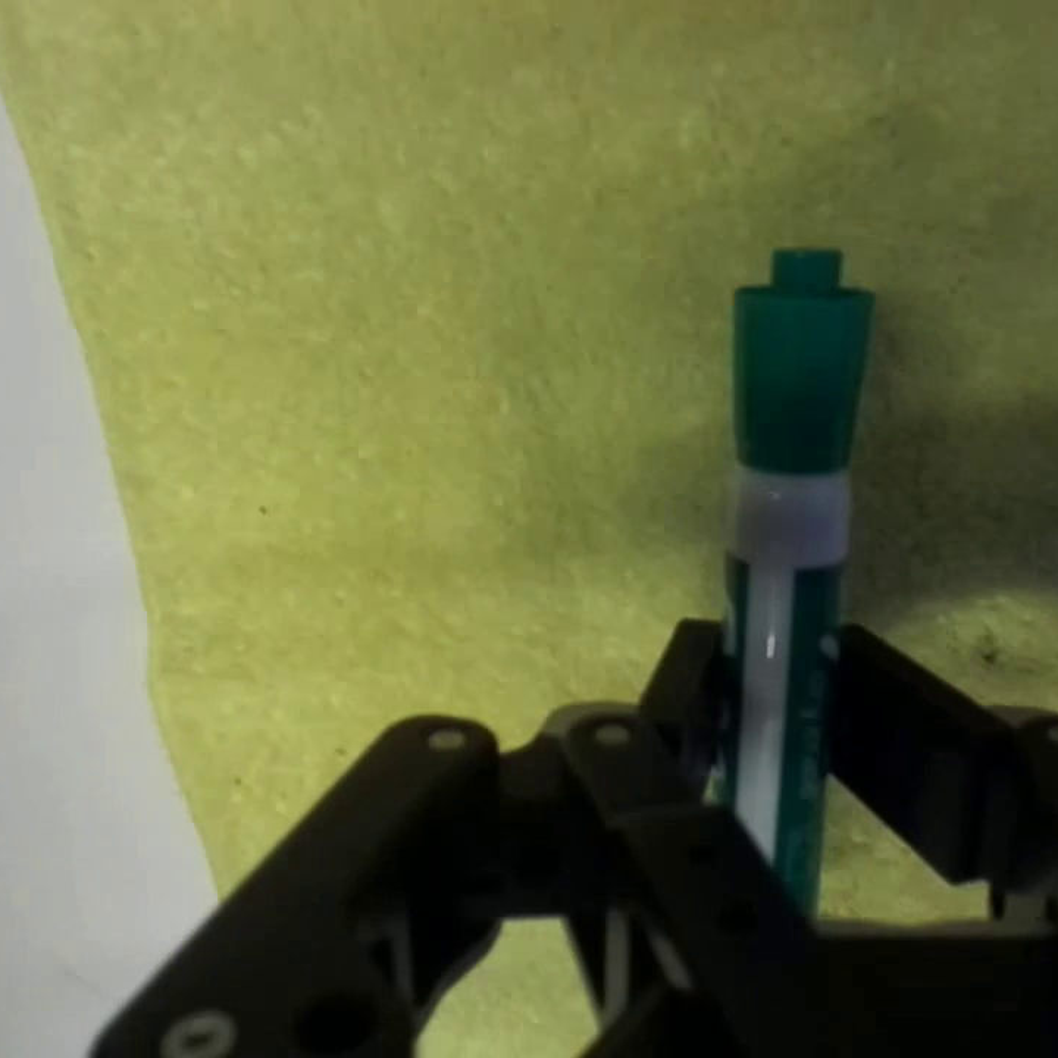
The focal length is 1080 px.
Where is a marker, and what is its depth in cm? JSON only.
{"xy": [801, 318], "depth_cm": 14.1}
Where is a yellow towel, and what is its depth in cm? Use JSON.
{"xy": [416, 210], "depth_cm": 18.7}
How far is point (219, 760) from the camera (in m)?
0.229
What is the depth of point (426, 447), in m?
0.198
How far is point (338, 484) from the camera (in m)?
0.205
